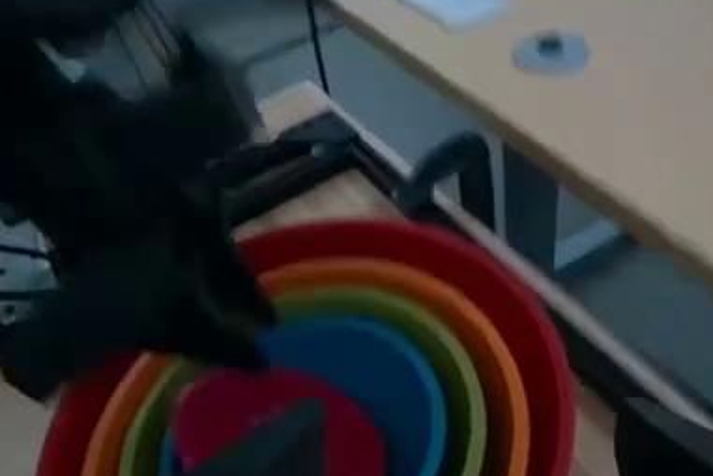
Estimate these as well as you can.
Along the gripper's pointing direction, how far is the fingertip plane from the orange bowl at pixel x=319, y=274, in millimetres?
Approx. 252 millimetres

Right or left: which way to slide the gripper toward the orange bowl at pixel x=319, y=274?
Left

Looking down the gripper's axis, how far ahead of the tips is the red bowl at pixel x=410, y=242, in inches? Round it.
Approx. 10 inches

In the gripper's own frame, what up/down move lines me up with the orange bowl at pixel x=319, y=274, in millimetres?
Down by 48 millimetres

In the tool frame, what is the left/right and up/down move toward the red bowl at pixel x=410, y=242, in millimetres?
Left by 10 millimetres / down by 29 millimetres

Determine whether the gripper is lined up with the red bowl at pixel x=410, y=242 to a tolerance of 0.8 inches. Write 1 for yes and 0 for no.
0

